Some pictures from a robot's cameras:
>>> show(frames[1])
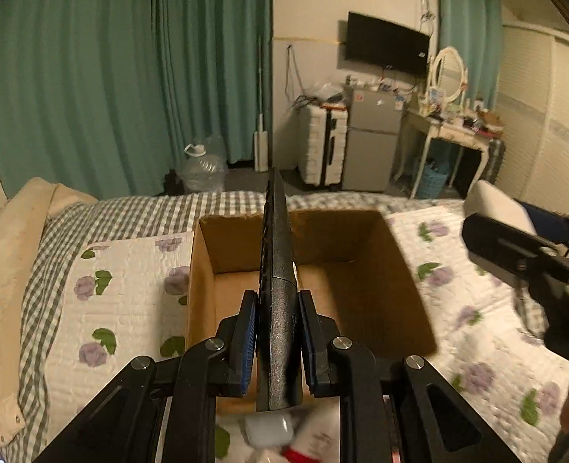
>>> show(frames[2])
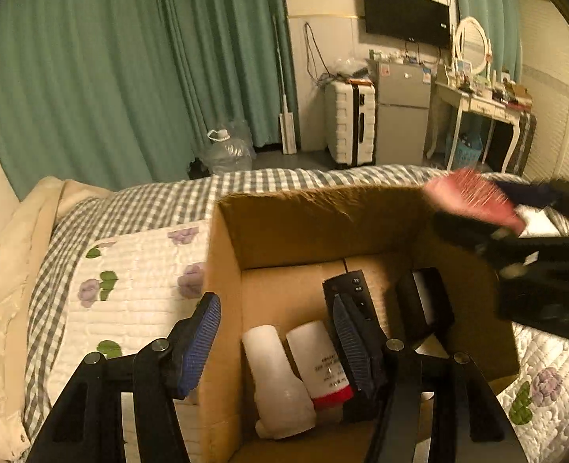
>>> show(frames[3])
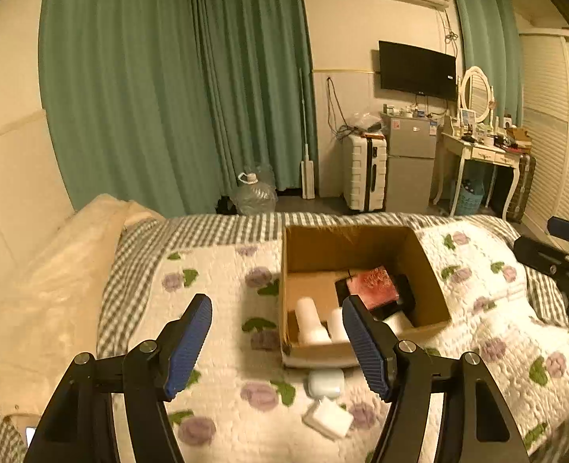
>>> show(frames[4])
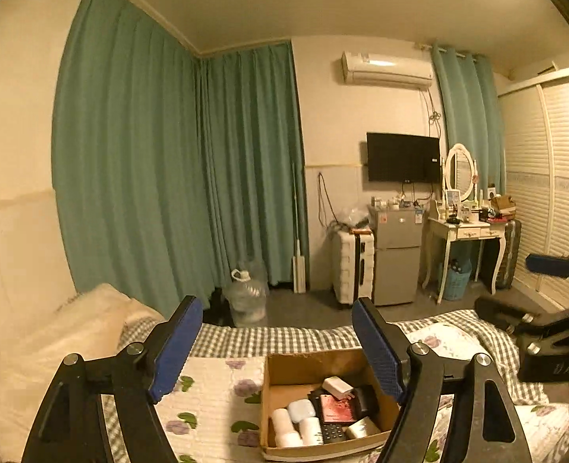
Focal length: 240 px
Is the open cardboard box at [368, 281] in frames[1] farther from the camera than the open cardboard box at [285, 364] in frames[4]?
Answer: no
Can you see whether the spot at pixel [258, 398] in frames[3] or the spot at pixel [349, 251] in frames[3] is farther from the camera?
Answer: the spot at pixel [349, 251] in frames[3]
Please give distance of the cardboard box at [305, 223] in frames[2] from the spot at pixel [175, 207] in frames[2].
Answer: 22.9 centimetres
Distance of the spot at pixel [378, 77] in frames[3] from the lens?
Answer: 161.7 centimetres
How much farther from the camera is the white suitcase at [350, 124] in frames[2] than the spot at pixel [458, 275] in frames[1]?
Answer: 112.2 centimetres
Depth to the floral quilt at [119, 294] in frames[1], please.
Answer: 27.8 centimetres
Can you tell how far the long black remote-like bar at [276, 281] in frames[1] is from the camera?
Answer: 10.7 centimetres
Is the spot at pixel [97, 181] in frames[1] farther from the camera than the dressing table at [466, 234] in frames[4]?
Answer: no
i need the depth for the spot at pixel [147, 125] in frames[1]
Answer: 146.6 centimetres
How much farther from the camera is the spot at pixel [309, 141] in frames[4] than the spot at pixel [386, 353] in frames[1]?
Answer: 180.4 centimetres
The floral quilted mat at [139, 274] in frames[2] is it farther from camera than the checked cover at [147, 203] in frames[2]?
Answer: no
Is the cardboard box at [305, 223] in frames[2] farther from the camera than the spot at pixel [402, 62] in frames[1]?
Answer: no
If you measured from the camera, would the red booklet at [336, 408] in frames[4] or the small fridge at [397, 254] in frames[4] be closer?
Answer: the red booklet
